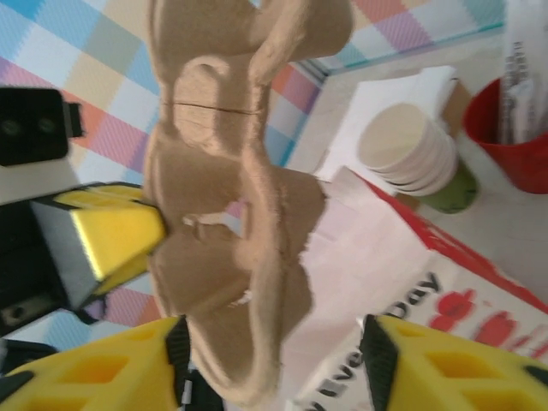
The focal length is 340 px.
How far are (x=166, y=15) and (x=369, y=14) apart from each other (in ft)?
2.133

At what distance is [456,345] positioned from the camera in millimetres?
71

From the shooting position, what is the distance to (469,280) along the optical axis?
214 millimetres

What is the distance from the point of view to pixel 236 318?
0.476 ft

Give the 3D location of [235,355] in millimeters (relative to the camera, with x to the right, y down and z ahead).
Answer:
(-13, 57, 129)

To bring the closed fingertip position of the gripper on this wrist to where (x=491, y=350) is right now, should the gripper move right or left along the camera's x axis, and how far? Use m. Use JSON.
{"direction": "right", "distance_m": 0.044}

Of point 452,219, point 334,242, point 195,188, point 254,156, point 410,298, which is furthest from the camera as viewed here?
point 452,219

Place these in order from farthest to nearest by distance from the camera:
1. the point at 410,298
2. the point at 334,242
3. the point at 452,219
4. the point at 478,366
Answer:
the point at 452,219, the point at 334,242, the point at 410,298, the point at 478,366

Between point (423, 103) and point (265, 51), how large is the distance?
48.3cm

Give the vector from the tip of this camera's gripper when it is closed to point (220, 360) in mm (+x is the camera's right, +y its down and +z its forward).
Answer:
(-20, 24, 34)

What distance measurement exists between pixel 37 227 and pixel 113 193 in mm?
43

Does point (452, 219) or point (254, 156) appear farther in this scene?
point (452, 219)

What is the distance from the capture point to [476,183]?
1.425 ft

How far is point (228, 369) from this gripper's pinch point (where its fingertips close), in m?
0.043

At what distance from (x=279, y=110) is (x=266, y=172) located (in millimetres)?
860

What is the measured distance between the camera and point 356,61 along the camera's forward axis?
2.718ft

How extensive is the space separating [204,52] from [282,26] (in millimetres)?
71

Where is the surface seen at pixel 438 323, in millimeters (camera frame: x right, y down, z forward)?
(113, 78, 223)

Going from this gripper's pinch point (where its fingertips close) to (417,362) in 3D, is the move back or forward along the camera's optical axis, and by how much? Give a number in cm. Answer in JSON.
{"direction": "back", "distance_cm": 2.9}

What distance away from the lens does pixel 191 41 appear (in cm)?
14.2

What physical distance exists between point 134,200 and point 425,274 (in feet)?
0.560

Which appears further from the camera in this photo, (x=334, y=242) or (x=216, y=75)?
(x=334, y=242)

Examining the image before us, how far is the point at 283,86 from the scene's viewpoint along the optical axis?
911mm

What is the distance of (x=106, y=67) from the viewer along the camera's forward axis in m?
0.695

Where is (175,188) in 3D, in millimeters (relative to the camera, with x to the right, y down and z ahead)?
(-45, -8, 160)

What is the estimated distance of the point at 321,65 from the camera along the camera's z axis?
3.018 feet
